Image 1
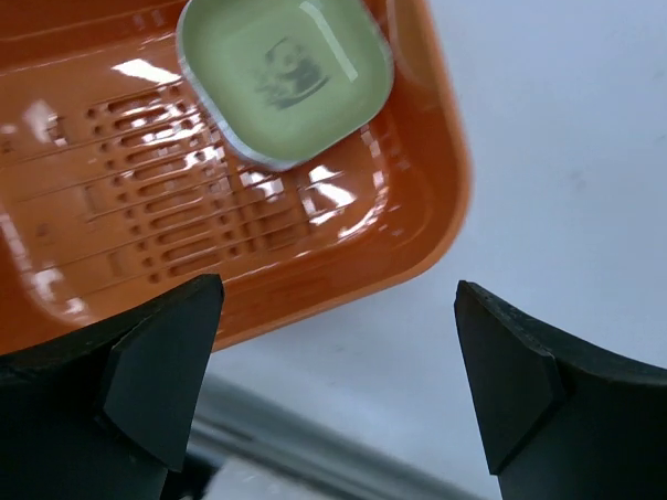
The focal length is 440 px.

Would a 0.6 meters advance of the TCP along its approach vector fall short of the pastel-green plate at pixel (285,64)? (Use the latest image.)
no

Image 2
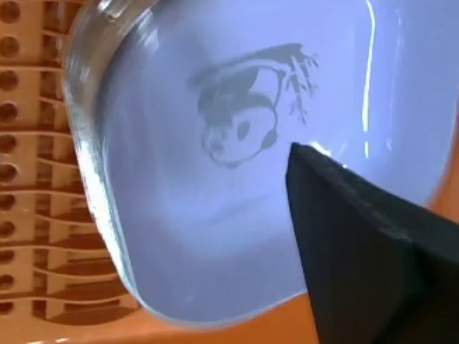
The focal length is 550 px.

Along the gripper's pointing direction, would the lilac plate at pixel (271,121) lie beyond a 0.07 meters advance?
no

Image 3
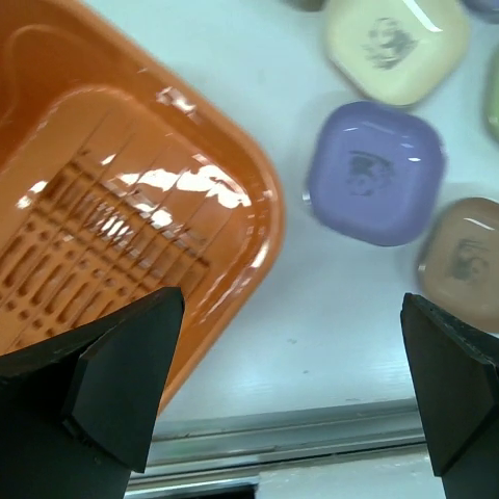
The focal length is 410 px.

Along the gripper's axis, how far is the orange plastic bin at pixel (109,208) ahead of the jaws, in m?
0.215 meters

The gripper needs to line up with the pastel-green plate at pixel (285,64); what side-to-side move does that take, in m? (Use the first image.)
0.052 meters left

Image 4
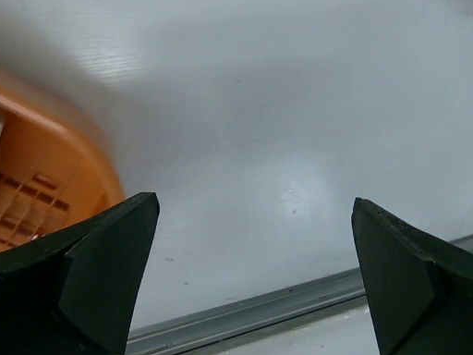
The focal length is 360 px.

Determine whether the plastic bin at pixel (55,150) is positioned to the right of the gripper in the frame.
no

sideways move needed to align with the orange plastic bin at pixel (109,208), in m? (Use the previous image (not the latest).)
0.196 meters left

